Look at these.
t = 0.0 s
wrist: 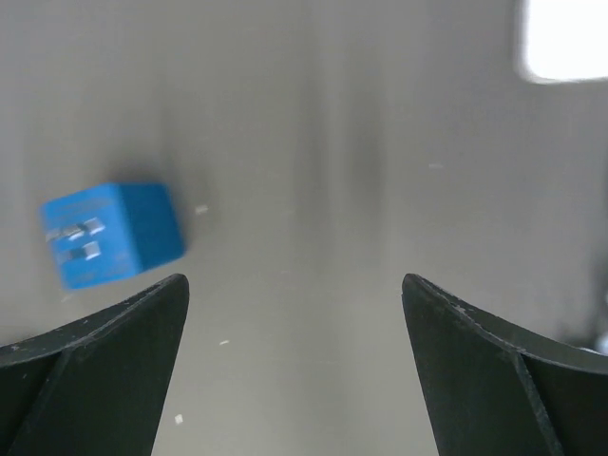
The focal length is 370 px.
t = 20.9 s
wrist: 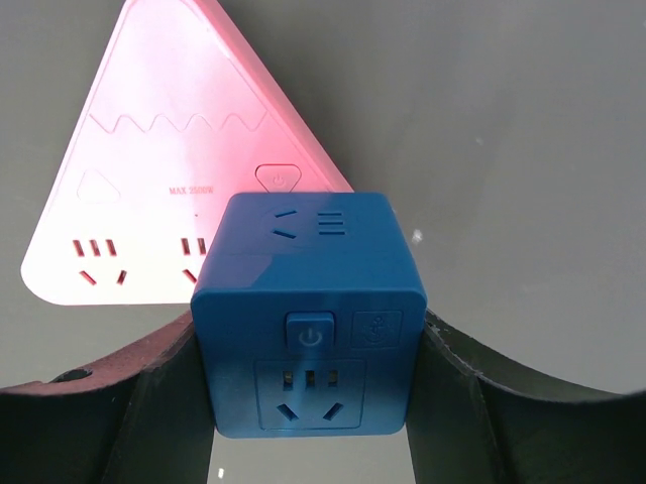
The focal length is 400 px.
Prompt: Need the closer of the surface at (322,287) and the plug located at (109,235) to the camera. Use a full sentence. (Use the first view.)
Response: Of the surface at (322,287) and the plug located at (109,235), the one in front from the camera's view is the plug located at (109,235).

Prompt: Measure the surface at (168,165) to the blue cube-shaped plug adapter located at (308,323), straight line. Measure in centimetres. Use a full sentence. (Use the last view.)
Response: From the surface at (168,165) to the blue cube-shaped plug adapter located at (308,323) it is 8.2 cm.

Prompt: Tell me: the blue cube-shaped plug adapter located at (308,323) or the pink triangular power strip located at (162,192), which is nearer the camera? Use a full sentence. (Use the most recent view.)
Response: Between the blue cube-shaped plug adapter located at (308,323) and the pink triangular power strip located at (162,192), the one closer to the camera is the blue cube-shaped plug adapter.

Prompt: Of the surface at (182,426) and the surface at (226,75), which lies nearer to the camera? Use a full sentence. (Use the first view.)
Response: Between the surface at (182,426) and the surface at (226,75), the one more in the foreground is the surface at (226,75).

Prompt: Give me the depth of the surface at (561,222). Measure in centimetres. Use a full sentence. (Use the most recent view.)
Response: From where the picture was taken, the surface at (561,222) is about 19.2 cm away.

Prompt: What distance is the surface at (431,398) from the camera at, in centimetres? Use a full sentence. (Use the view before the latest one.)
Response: From the lens, the surface at (431,398) is about 11.6 cm away.

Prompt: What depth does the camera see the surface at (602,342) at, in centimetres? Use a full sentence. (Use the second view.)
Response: Looking through the camera, the surface at (602,342) is about 21.8 cm away.

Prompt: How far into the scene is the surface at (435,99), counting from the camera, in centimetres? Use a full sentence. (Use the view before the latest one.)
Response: The distance from the camera to the surface at (435,99) comes out to 23.3 cm.

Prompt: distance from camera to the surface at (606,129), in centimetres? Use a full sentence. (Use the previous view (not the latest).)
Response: From where the picture was taken, the surface at (606,129) is about 21.8 cm away.

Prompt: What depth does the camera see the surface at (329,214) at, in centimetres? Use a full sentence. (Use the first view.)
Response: The surface at (329,214) appears at a camera distance of 26.0 cm.

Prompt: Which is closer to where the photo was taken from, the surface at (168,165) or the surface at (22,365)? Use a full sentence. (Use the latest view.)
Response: Weighing the surface at (168,165) against the surface at (22,365) for camera distance, the nearer is the surface at (168,165).

